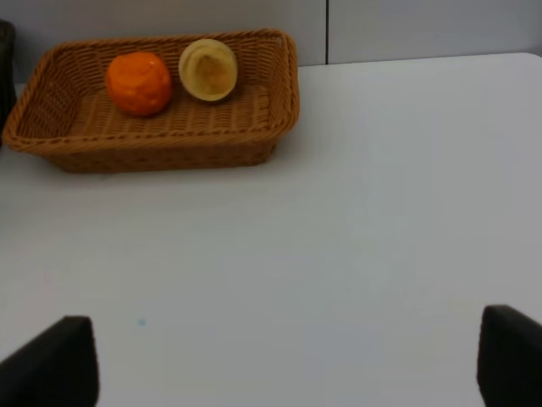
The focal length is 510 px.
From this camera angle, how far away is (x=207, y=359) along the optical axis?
0.387 m

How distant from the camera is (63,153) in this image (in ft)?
1.575

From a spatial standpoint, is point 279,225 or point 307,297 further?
point 279,225

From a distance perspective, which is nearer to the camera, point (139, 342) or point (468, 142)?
point (139, 342)

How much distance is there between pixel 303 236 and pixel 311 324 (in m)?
0.091

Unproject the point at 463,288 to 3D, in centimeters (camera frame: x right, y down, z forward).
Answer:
(15.7, 6.6, 41.4)

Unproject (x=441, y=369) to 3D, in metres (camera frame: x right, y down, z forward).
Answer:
(0.123, 0.116, 0.369)

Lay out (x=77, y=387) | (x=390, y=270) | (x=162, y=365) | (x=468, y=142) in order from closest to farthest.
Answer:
(x=77, y=387)
(x=162, y=365)
(x=390, y=270)
(x=468, y=142)

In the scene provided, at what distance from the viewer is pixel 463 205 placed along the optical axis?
0.479 m

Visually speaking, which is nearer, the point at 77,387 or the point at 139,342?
the point at 77,387

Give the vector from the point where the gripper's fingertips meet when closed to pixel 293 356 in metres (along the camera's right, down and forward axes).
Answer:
(0.013, 0.081, 0.263)

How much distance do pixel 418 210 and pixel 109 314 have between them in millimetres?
289

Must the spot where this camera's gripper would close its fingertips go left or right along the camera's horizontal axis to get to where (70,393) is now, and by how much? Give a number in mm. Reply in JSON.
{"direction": "left", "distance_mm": 45}

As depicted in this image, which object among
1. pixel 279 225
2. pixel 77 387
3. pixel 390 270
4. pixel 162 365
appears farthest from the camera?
pixel 279 225

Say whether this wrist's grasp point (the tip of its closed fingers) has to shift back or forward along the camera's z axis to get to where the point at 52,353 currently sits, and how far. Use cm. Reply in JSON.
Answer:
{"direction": "back", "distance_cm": 2.2}

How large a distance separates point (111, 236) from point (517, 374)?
0.429 m

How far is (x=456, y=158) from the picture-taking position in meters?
0.525

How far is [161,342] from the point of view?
1.313 ft

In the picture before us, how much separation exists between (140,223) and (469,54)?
1.528 ft

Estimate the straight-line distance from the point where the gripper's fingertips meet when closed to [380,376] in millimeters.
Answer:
275

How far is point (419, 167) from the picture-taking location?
20.45 inches

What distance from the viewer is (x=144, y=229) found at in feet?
1.595

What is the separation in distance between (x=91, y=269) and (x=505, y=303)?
0.347 metres

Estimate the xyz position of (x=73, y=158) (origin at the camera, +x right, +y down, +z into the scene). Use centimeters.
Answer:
(-19.4, -4.7, 50.8)

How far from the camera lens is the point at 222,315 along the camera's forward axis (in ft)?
1.356

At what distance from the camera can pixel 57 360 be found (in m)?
0.099

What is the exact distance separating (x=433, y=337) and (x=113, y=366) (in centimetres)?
24.2
